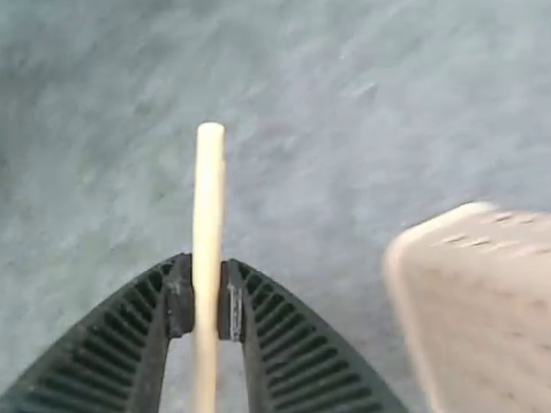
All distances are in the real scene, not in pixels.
distance between point <279, 174> and point <519, 365> - 13 cm.
distance from camera to point <518, 104> - 29 cm.
distance camera to point <286, 316> - 11 cm.
